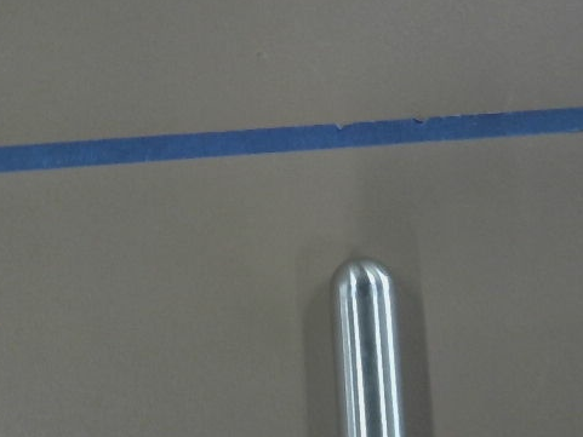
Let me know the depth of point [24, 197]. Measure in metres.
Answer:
0.218 m
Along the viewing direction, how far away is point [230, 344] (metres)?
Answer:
0.219 m
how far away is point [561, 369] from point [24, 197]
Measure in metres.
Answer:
0.220 m
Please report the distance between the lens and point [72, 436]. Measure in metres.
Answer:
0.218 m
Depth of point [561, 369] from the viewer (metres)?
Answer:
0.222 m
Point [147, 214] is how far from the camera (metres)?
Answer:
0.219 m
